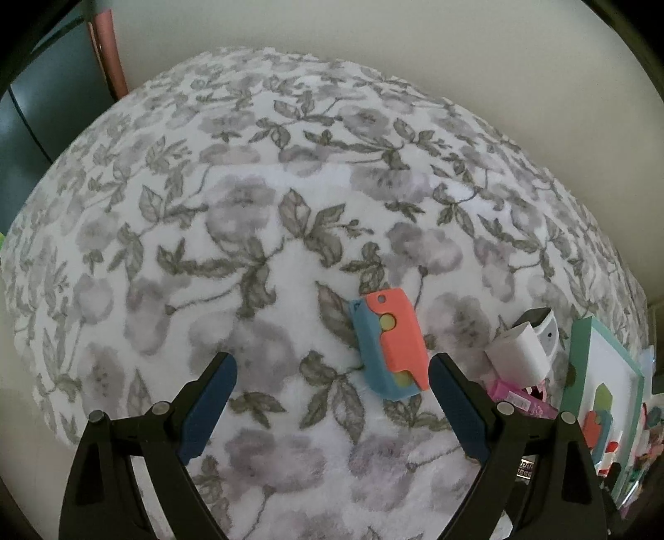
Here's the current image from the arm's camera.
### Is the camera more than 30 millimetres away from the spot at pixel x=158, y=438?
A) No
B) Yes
B) Yes

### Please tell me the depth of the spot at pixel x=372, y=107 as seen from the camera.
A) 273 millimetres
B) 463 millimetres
A) 273 millimetres

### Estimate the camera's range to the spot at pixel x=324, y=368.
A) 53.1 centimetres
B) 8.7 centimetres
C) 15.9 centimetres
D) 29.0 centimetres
C) 15.9 centimetres

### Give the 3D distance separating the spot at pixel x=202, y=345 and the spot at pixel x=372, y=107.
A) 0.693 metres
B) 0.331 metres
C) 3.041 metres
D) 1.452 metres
B) 0.331 metres

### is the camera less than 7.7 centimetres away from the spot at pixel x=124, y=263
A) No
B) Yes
A) No

